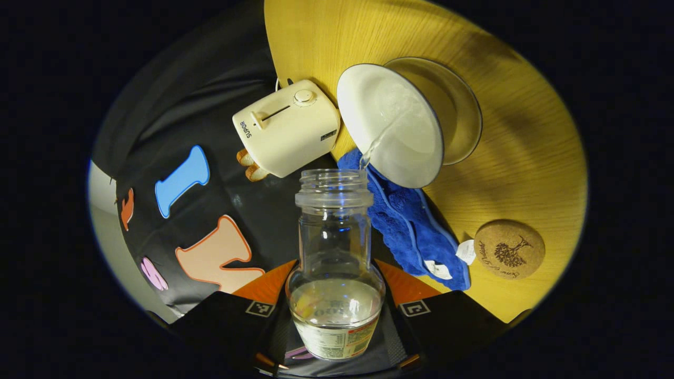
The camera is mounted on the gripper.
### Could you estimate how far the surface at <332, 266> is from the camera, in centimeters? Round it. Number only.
9

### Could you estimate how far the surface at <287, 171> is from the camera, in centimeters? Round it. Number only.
36

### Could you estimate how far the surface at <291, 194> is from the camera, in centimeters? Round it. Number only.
42

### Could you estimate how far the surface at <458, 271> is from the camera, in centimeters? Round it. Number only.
18

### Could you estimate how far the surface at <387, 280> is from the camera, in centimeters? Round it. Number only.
9

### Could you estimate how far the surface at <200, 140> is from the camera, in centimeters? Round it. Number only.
37

